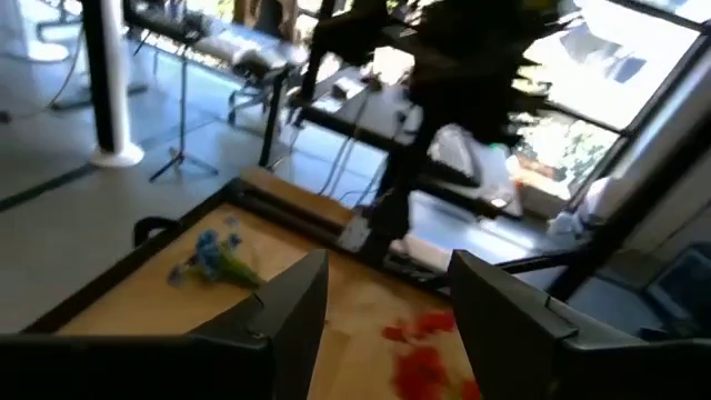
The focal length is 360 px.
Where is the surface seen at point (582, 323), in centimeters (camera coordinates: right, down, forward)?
(4.1, 2.2, 6.5)

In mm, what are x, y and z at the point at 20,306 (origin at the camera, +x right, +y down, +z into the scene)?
(-1246, 376, 1311)

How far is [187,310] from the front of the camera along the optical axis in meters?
0.57

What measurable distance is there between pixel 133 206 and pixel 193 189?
0.35 metres

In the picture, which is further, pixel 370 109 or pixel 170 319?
pixel 370 109

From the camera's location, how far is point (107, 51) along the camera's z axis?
1.85 m

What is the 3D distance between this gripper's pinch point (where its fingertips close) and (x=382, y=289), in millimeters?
658

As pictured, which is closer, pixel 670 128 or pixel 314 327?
pixel 314 327

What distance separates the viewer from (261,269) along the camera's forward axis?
0.69 meters

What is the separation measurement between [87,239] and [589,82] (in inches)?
142.66

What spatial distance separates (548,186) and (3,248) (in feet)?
12.55

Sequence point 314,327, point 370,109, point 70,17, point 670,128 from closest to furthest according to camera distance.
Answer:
point 314,327 < point 370,109 < point 670,128 < point 70,17

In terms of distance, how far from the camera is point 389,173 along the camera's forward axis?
106.0 cm

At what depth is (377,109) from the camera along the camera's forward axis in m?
1.20

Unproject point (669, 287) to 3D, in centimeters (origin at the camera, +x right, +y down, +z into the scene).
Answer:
(231.8, 62.2, 265.2)

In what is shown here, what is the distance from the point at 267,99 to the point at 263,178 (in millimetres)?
2558

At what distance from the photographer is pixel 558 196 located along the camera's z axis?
3393 mm

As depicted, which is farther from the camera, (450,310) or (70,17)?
(70,17)

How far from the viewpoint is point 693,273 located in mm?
2507

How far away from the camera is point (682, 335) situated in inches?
97.79

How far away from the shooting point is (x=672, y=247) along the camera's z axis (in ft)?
10.09

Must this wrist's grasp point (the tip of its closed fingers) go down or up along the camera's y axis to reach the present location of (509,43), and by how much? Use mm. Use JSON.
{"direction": "up", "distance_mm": 143}

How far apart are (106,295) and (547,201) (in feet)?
11.72

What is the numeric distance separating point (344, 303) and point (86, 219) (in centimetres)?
168.4

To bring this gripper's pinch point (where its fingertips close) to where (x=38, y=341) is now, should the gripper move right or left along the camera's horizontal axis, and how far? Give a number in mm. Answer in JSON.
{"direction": "left", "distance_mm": 41}

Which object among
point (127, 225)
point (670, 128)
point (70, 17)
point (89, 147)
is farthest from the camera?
point (70, 17)

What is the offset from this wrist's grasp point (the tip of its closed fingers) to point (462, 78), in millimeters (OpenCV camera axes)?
(71, -117, 170)
